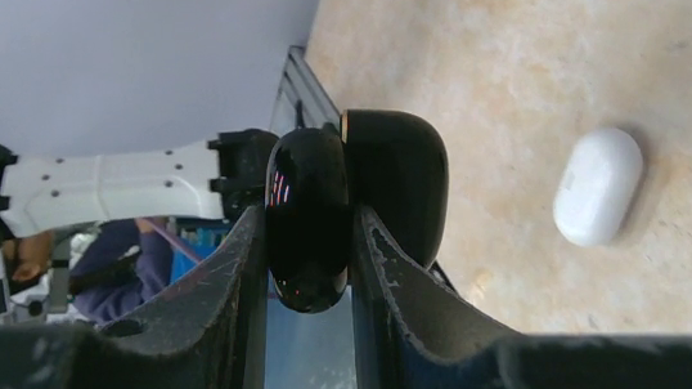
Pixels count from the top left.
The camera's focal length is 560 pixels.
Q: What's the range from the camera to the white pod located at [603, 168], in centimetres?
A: The white pod located at [603, 168] sits about 28.8 centimetres away.
